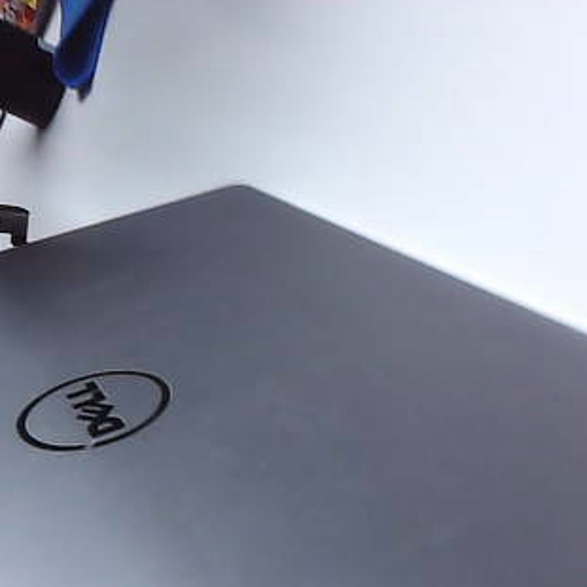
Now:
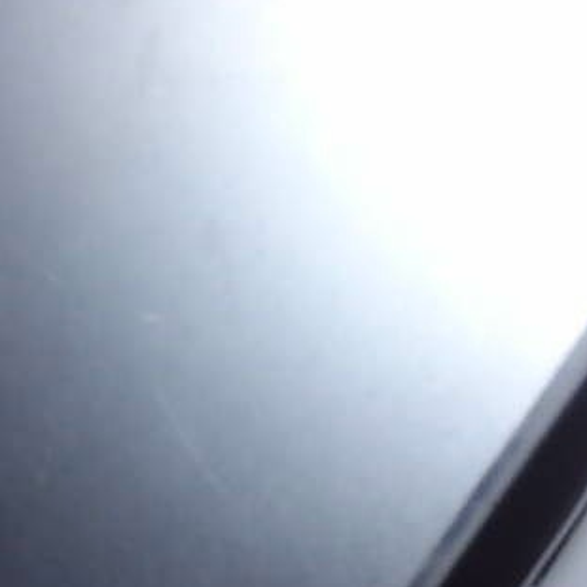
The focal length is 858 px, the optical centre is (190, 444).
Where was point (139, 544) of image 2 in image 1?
out of view
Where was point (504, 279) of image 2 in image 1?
out of view
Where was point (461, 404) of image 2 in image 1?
out of view
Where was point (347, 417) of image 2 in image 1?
out of view
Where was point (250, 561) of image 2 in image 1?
out of view
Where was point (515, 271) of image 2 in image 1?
out of view
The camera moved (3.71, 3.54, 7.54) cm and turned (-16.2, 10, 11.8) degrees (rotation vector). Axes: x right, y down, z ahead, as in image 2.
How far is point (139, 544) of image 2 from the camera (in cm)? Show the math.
In image 1: out of view, so can't triangulate
Depth by eye ≈ 12.6 cm
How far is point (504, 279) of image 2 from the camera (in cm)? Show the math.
In image 1: out of view, so can't triangulate
Depth by eye ≈ 9.9 cm
